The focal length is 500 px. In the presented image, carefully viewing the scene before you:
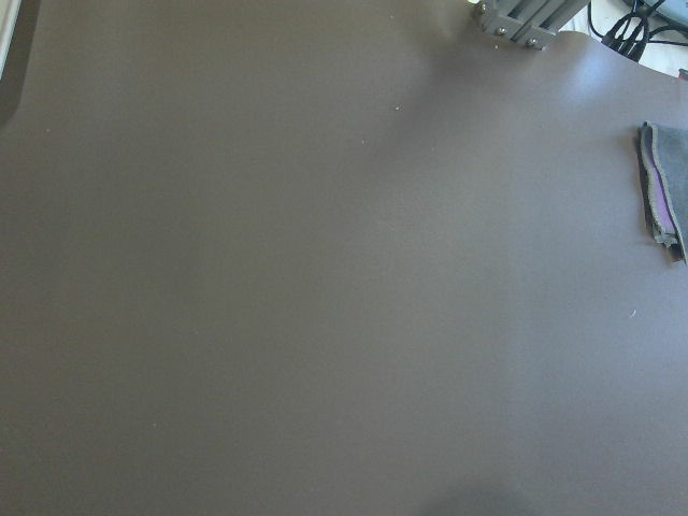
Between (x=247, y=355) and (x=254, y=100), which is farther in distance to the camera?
(x=254, y=100)

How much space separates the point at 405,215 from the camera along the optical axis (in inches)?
14.83

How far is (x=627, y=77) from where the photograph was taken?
1.622 feet

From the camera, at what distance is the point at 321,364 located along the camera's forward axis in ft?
1.083

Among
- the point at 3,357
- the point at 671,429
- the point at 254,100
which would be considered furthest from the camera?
the point at 671,429

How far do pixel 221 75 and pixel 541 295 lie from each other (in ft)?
0.968

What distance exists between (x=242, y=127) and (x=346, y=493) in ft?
0.835

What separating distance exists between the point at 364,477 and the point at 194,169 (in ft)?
0.758

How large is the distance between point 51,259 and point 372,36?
0.289 meters

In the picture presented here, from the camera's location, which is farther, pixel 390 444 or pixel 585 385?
pixel 585 385

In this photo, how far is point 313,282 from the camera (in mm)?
342

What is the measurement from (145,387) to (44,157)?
153mm

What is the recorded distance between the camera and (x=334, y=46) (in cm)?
39.1

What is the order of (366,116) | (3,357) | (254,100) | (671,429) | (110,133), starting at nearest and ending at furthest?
(3,357)
(110,133)
(254,100)
(366,116)
(671,429)

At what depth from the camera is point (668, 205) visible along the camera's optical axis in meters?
0.461

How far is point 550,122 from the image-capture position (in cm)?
44.7

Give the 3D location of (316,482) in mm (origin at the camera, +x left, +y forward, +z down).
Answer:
(17, 312, 138)

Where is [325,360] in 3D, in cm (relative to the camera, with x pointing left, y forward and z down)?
(1.3, 33.2, 6.6)

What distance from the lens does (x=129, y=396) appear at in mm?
290

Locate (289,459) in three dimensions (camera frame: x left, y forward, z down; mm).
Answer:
(34, 310, 123)

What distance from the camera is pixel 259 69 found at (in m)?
0.366

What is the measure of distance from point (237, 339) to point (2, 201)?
15.9cm

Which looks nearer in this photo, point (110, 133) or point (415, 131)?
point (110, 133)
